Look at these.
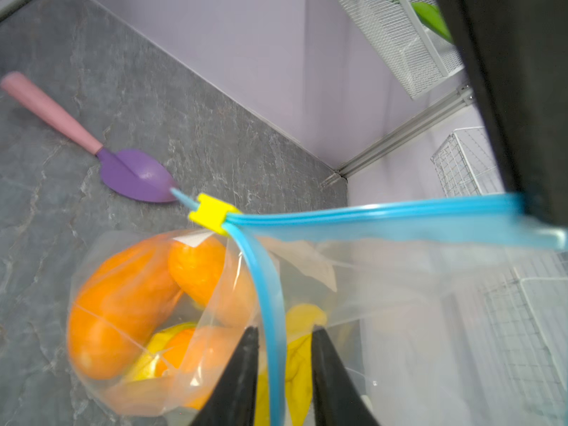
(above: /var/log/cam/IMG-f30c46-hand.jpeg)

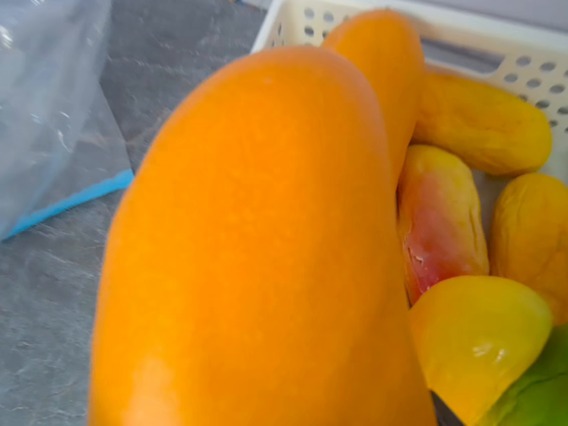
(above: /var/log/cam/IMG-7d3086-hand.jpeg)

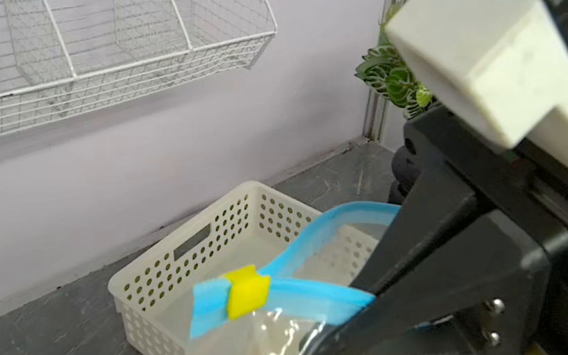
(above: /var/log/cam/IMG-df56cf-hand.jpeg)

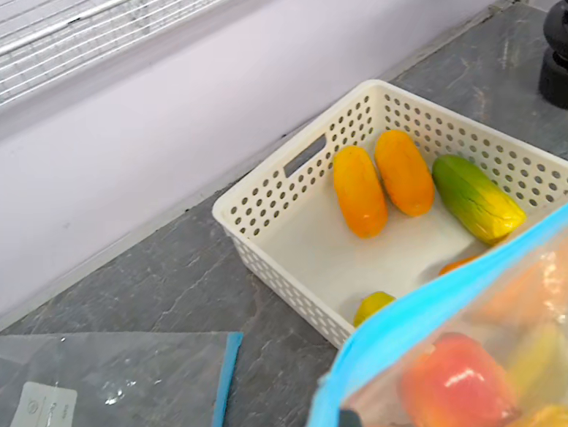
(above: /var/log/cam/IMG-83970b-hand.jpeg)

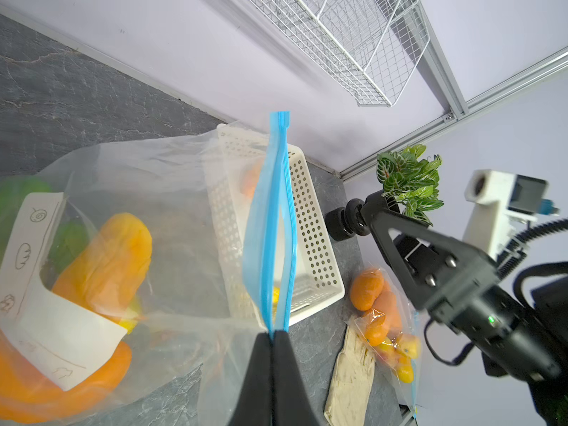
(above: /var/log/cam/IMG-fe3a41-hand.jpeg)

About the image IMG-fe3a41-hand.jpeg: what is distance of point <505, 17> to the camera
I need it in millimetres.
About 506 millimetres
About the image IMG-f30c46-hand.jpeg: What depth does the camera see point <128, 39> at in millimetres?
About 422 millimetres
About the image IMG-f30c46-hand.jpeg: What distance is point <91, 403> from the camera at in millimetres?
About 237 millimetres
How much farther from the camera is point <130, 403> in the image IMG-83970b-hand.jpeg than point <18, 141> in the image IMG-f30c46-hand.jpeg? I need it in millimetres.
209 millimetres
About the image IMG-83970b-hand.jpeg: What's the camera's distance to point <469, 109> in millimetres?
About 639 millimetres
